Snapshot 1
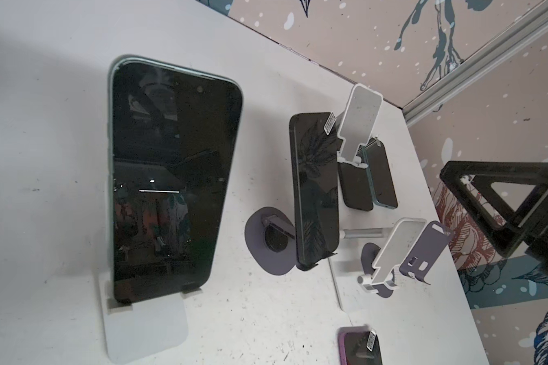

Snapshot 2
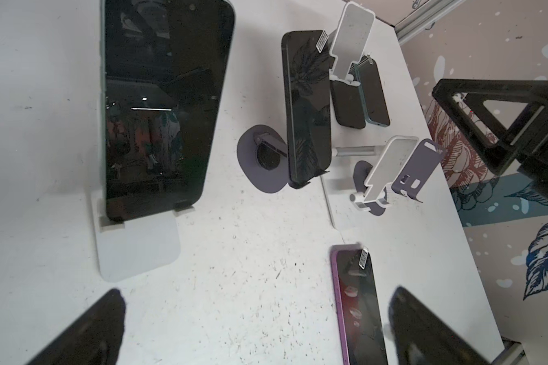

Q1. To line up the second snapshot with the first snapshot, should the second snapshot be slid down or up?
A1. down

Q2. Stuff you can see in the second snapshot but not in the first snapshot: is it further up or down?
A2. down

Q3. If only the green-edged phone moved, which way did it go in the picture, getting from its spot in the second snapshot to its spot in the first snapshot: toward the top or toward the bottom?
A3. toward the bottom

